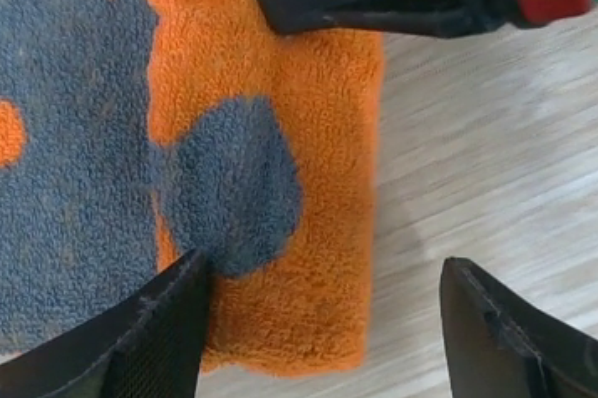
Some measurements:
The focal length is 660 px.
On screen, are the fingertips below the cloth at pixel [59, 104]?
Yes.
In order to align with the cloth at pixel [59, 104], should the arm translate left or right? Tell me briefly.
Left.
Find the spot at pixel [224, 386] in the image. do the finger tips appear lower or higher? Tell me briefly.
The finger tips are higher in the image.
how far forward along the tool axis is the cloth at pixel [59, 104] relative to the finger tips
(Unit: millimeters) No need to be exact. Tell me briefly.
Estimated 35 millimetres.
